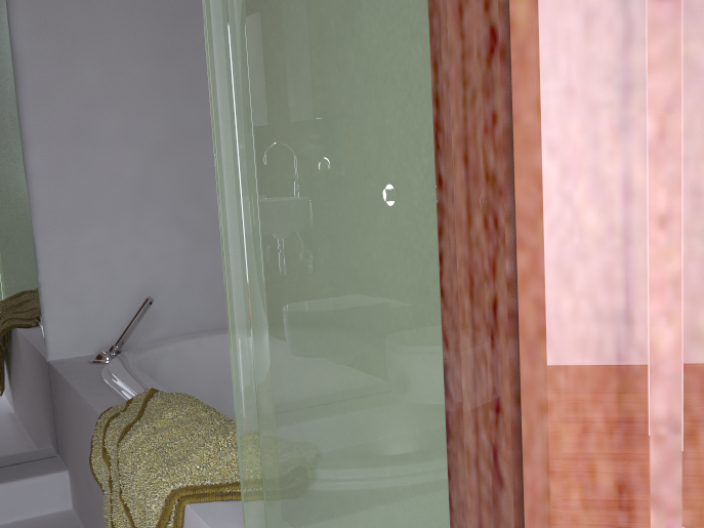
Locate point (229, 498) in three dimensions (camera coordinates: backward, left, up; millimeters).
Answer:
(-1683, 226, -433)

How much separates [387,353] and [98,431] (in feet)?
4.51

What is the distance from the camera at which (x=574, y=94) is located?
0.52 m

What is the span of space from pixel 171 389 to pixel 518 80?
2.63 m

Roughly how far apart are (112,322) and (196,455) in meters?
1.45

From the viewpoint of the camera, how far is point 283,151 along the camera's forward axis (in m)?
1.26

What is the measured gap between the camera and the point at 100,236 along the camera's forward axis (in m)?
3.11

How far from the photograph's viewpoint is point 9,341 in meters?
2.99

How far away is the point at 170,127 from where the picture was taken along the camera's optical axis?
126 inches

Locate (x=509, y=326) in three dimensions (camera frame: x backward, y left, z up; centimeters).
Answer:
(-61, -11, -4)

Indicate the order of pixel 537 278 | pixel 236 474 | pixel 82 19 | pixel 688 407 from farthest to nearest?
pixel 82 19, pixel 236 474, pixel 537 278, pixel 688 407

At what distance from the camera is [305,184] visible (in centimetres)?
120

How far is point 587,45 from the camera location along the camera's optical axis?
0.51 metres

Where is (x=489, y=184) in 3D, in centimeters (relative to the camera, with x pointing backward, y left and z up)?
(-61, -9, 5)

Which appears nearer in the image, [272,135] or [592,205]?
[592,205]

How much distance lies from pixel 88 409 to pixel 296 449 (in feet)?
4.34

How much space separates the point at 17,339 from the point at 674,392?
2793mm

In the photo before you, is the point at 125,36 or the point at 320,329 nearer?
the point at 320,329

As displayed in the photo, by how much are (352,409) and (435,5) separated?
1.93ft

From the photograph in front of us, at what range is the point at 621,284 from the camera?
0.52 m

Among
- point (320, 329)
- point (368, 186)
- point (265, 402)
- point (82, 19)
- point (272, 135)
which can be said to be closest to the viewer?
point (368, 186)

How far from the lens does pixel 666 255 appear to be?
0.50 m

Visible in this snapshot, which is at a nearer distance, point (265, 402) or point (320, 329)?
point (320, 329)
